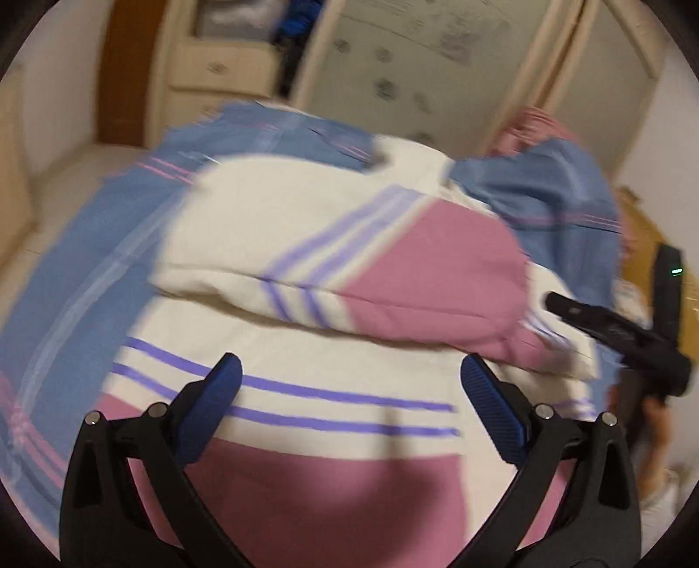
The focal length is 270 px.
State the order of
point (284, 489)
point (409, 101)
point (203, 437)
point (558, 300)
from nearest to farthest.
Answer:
point (203, 437) → point (284, 489) → point (558, 300) → point (409, 101)

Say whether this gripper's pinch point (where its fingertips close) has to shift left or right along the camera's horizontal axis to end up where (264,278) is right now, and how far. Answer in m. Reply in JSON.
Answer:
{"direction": "left", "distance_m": 0.052}

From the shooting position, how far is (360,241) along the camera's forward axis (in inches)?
7.55

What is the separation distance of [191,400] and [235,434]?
6.4 centimetres

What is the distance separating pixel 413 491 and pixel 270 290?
15.4cm

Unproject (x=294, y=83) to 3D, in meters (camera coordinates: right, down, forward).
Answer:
(-0.194, -0.680, 0.743)

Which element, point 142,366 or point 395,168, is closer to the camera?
point 142,366

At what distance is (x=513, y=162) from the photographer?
0.709 meters

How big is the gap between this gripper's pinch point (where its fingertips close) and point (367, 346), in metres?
0.061

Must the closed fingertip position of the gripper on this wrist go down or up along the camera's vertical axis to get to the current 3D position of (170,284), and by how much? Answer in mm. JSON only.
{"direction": "up", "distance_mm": 32}

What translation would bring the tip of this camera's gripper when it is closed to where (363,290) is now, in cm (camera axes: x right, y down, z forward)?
(0.9, -2.7, 3.7)

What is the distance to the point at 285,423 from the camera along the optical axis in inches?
5.04

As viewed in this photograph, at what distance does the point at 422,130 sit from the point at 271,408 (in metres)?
1.057

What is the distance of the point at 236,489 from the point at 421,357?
16.2 cm

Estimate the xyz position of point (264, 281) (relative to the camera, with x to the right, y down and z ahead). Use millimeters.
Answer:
(-53, 1, 160)

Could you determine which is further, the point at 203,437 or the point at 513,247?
the point at 513,247

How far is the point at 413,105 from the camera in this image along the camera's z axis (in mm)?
830

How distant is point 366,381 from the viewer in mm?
168

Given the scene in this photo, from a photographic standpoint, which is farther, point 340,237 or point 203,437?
point 340,237

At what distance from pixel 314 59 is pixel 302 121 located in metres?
0.366

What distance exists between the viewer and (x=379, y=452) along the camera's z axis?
5.33 inches

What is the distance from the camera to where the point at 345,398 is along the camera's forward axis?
154 mm

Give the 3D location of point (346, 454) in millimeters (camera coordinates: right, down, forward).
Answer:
(-2, 99, 128)

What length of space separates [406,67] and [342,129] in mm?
436

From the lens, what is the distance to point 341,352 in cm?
17.7

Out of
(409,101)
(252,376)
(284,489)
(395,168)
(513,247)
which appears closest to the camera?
(284,489)

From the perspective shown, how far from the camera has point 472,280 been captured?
200 millimetres
